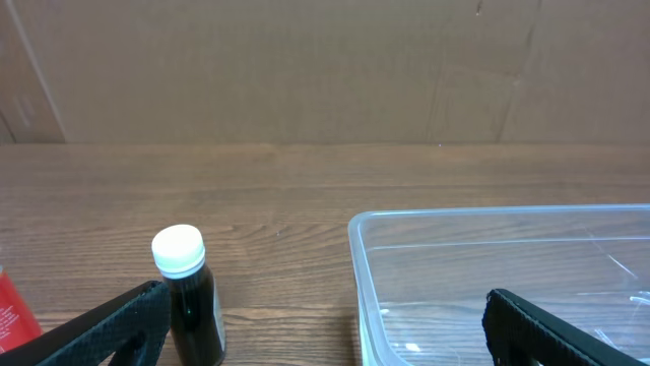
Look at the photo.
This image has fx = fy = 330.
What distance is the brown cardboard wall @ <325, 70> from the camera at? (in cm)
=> about 55.2 cm
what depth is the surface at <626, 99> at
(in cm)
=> about 60.7 cm
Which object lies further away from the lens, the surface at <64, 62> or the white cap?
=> the surface at <64, 62>
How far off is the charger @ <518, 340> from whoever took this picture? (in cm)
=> I don't see any charger in this image.
